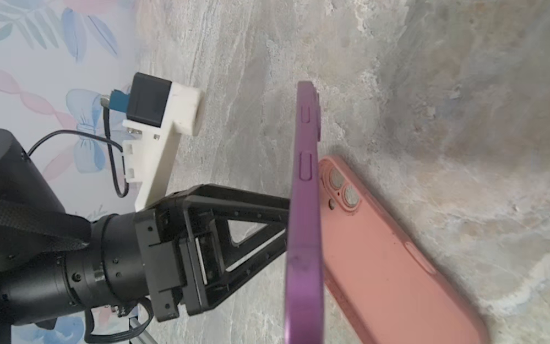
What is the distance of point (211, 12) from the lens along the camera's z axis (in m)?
0.442

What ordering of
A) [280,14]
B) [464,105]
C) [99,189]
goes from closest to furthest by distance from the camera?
1. [464,105]
2. [280,14]
3. [99,189]

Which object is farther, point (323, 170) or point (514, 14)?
point (323, 170)

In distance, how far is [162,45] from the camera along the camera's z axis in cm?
58.0

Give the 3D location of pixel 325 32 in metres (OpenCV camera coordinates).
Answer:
(0.039, -0.100, 0.280)

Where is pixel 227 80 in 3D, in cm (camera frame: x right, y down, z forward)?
(-5.1, -9.4, 41.0)

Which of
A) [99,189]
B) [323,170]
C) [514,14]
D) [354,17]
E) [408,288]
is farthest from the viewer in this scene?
[99,189]

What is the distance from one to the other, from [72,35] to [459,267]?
73.3 centimetres

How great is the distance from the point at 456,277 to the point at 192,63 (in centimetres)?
40.2

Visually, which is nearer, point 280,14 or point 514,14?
point 514,14

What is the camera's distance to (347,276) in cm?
26.3

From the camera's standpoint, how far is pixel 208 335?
0.450 metres

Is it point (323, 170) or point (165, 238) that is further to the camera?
point (323, 170)

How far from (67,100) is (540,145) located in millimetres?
723

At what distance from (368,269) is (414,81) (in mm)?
119

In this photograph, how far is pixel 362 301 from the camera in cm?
25.1

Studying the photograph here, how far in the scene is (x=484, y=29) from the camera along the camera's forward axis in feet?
0.594

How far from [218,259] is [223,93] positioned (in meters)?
0.226

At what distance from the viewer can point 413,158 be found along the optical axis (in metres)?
0.217

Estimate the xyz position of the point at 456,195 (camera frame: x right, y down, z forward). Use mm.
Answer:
(99, 12, 195)

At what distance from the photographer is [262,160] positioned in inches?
13.84

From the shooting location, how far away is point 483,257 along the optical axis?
0.183 m

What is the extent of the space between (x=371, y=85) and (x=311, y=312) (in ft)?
0.643
